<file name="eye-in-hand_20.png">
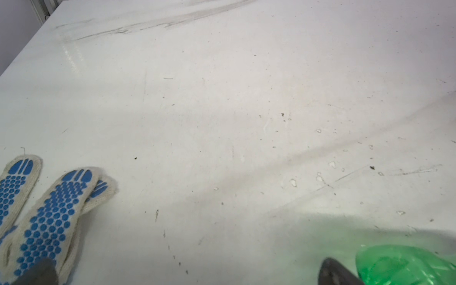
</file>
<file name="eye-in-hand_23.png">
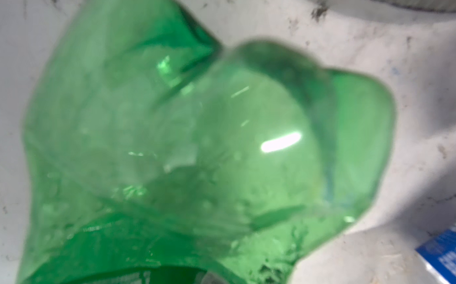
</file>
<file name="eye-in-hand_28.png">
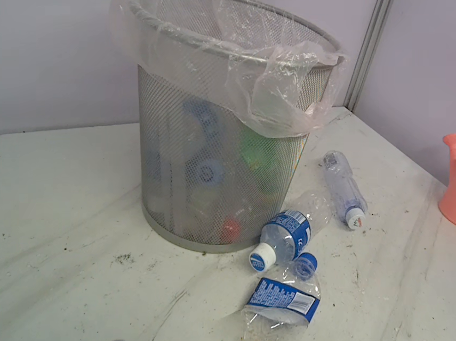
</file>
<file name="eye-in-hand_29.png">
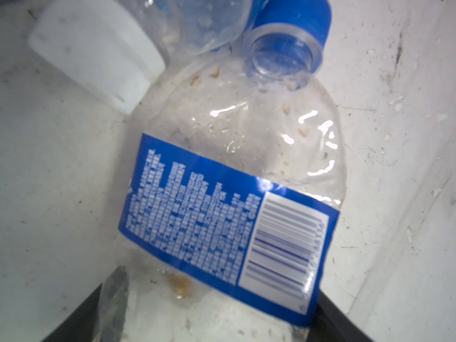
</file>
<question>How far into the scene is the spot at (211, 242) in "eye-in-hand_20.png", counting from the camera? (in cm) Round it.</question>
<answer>16 centimetres</answer>
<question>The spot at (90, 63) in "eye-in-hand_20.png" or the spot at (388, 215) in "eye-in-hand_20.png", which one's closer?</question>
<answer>the spot at (388, 215) in "eye-in-hand_20.png"</answer>
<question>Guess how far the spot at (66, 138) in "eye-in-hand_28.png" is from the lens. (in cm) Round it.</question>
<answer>70 centimetres</answer>
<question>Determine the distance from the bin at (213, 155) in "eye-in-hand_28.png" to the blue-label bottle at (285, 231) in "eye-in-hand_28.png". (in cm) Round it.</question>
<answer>15 centimetres</answer>
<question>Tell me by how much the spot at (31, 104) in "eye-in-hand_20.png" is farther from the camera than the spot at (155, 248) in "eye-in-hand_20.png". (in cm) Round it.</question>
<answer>7 centimetres</answer>
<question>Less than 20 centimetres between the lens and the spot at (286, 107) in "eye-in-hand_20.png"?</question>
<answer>no</answer>
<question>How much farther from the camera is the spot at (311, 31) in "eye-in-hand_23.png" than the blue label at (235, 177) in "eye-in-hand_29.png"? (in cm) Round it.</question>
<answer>3 centimetres</answer>
